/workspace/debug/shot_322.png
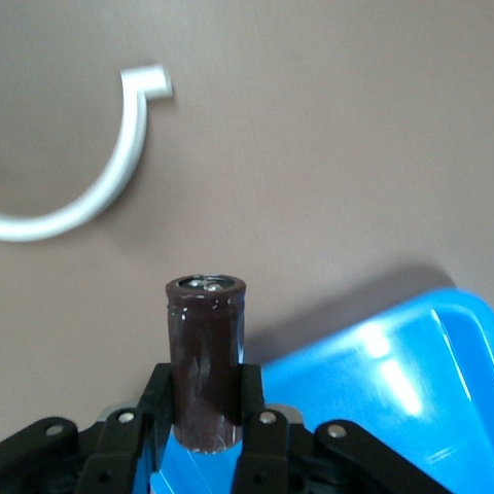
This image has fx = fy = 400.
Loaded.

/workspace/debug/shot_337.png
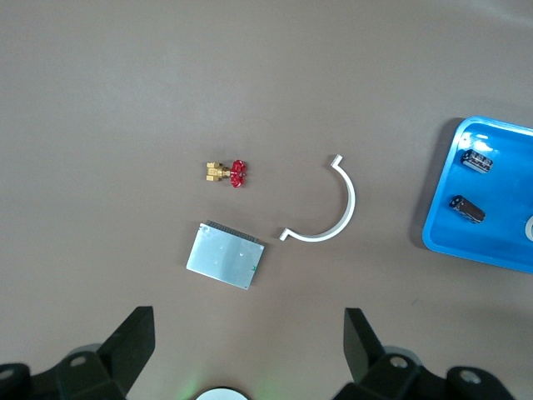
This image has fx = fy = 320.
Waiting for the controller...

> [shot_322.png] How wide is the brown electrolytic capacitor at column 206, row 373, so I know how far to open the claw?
I'd say 2.6 cm.
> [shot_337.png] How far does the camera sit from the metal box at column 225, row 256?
About 62.8 cm.
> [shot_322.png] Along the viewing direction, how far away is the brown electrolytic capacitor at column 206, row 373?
I'd say 14.3 cm.
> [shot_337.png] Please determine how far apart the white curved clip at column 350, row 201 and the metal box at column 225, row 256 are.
26.4 cm or so.
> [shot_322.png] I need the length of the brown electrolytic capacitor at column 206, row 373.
Roughly 6.6 cm at its longest.
